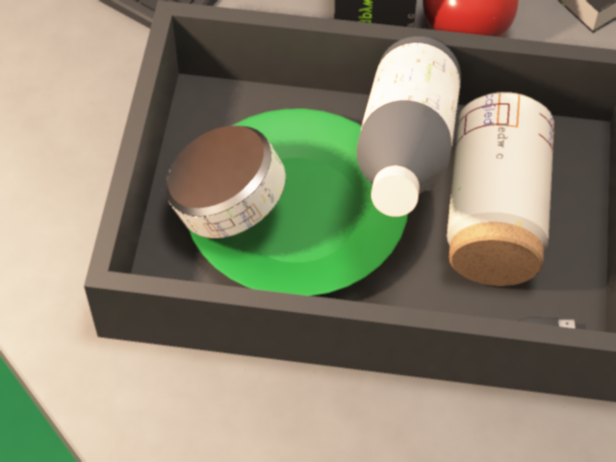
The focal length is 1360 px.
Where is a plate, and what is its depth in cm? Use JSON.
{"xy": [311, 213], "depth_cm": 103.7}
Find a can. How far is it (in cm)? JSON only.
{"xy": [225, 181], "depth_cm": 97.1}
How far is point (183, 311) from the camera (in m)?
0.935
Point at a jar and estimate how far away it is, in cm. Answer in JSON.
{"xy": [500, 190], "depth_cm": 96.6}
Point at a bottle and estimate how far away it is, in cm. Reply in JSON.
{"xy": [409, 122], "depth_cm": 90.9}
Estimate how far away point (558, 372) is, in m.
0.935
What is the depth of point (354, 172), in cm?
105.3
